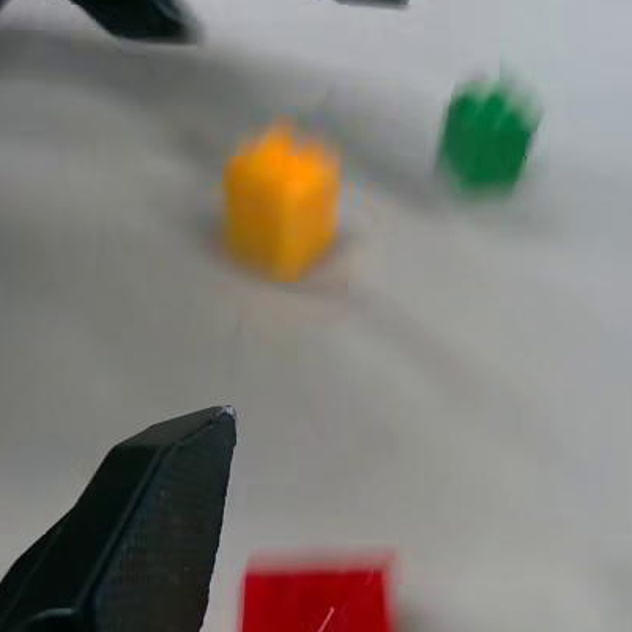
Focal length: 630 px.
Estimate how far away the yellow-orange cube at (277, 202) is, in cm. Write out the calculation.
Physical size: about 4.3 cm
Edges: (223, 202), (339, 202)
Size in the image = 339 - 223 = 116 px
Distance from the camera = focal length * physical size / size in the image = 630 * 4.3 / 116 = 23.4 cm
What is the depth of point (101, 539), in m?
0.062
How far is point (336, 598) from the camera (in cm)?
12.9
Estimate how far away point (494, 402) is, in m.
0.211
